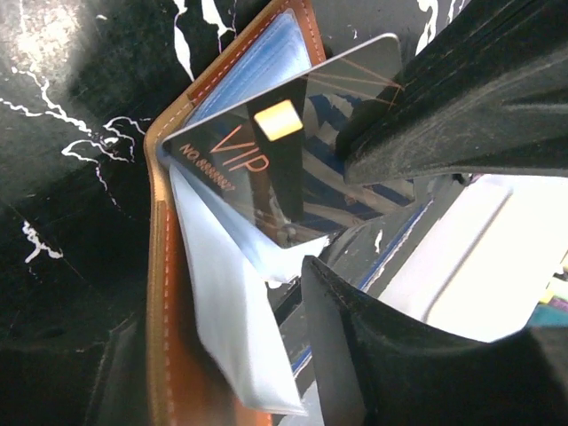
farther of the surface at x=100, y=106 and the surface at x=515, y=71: the surface at x=100, y=106
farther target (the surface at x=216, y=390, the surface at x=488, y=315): the surface at x=488, y=315
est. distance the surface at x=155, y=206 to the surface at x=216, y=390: 5.1 cm
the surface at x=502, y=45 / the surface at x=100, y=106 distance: 9.3 cm
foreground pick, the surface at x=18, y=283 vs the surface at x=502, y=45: the surface at x=502, y=45
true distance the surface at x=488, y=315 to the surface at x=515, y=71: 64.3 cm
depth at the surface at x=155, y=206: 9.3 cm
